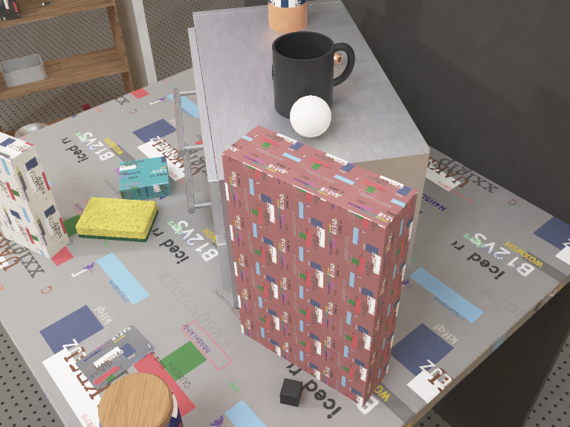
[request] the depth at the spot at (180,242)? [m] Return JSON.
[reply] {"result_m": 0.922}
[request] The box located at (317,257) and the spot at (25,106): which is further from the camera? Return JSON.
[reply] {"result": "spot at (25,106)"}
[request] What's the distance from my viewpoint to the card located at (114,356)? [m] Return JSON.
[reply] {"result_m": 0.772}
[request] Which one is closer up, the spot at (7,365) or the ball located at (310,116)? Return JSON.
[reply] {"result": "ball located at (310,116)"}
